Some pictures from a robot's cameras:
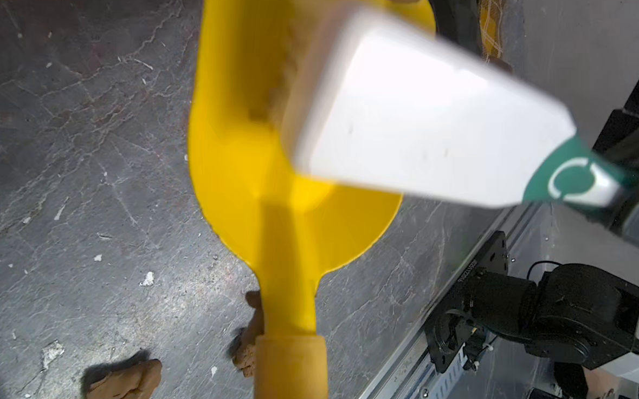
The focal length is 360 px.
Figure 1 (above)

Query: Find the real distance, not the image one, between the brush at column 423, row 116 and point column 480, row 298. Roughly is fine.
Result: Best guess: 39 centimeters.
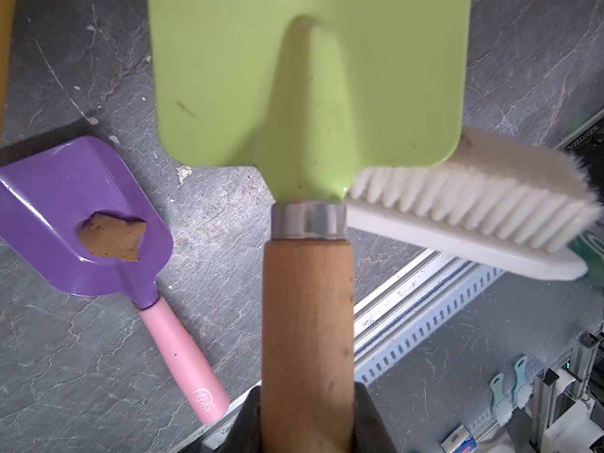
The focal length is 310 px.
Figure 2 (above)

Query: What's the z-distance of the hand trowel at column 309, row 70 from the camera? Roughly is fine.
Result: It's 6 centimeters away.
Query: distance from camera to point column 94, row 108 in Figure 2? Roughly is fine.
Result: 16 centimeters, roughly.
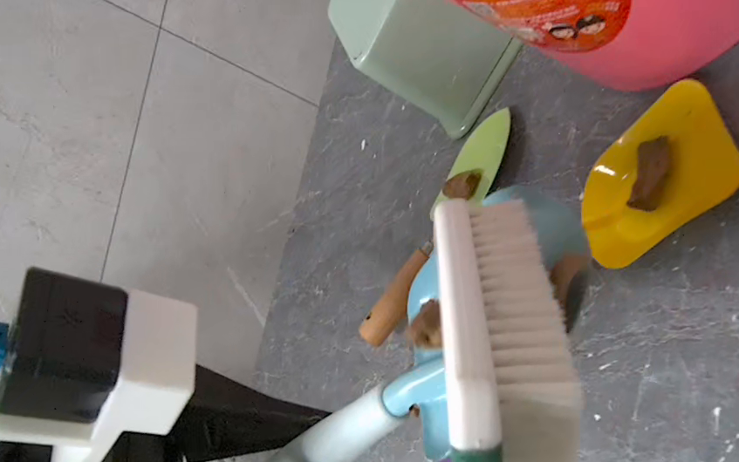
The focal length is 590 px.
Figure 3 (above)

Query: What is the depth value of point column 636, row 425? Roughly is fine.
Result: It's 27 centimeters away.
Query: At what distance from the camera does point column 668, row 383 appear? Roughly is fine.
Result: It's roughly 26 centimeters from the lens.
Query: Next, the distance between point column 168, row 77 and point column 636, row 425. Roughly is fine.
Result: Looks like 65 centimeters.
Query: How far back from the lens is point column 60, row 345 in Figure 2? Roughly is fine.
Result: 21 centimeters or so.
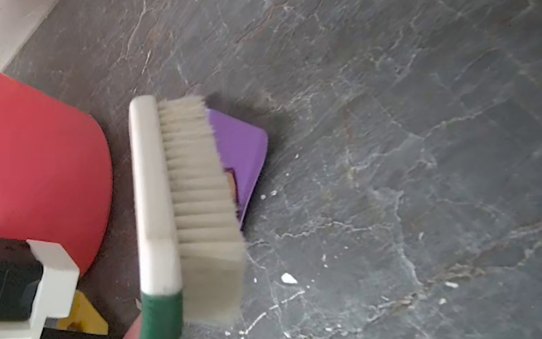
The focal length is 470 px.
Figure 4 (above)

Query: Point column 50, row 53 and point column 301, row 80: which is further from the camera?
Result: Point column 50, row 53 is deeper.
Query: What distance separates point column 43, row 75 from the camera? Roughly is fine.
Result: It's 49 centimeters away.
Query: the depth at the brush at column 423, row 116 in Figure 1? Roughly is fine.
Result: 8 centimeters.
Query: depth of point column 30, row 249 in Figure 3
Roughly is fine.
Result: That's 69 centimeters.
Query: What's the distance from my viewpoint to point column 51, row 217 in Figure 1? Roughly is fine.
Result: It's 15 centimeters away.
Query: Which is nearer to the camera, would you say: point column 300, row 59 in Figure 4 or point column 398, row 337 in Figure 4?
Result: Point column 398, row 337 in Figure 4 is closer.
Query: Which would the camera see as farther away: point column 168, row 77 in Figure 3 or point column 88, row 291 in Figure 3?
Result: Point column 168, row 77 in Figure 3, by depth.
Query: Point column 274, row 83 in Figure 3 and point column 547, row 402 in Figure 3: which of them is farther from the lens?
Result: That's point column 274, row 83 in Figure 3.
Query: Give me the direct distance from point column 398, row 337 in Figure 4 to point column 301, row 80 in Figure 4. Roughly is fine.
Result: About 14 centimeters apart.
